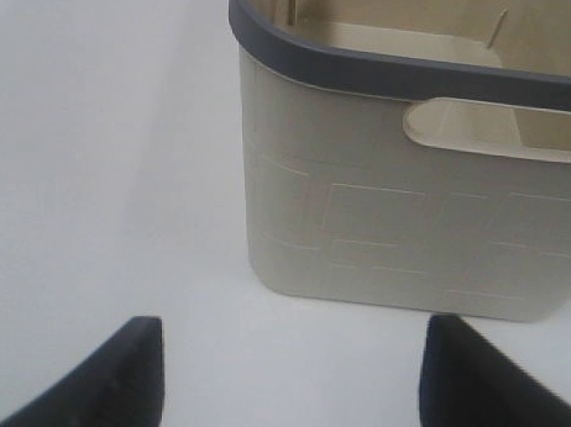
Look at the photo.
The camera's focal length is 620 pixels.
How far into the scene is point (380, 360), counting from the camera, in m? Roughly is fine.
I'd estimate 0.39 m.
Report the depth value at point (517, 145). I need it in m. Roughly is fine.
Around 0.53 m.
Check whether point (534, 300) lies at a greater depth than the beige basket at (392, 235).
Yes.
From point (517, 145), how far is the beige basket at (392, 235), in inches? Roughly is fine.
Around 10 in, point to point.
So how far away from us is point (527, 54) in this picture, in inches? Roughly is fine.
The depth is 21 in.
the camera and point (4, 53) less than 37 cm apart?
No.
